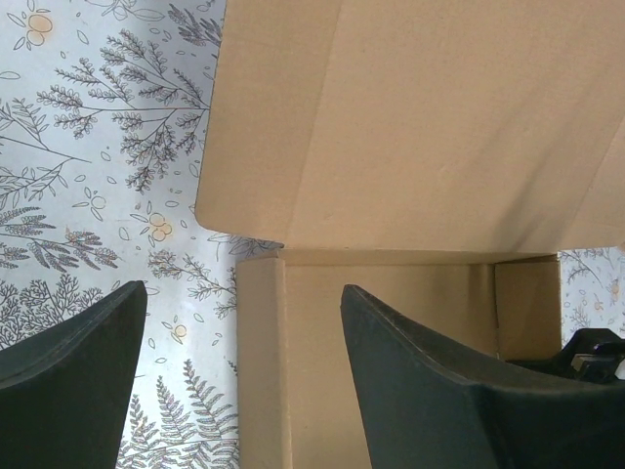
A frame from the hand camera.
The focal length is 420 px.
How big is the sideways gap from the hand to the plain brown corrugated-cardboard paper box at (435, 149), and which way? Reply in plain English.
The arm's lateral step to align the jaws with the plain brown corrugated-cardboard paper box at (435, 149) is 4.1 inches right.
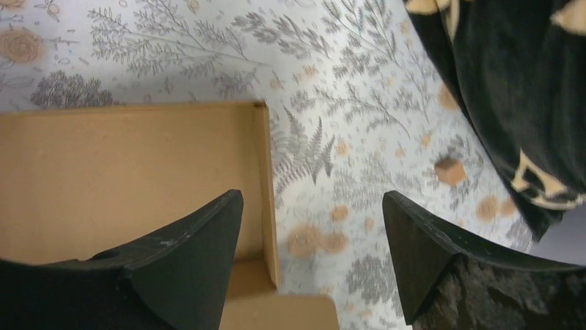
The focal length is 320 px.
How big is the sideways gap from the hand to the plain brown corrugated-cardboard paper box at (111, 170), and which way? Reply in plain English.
The arm's lateral step to align the jaws with the plain brown corrugated-cardboard paper box at (111, 170) is 7.9 inches left.
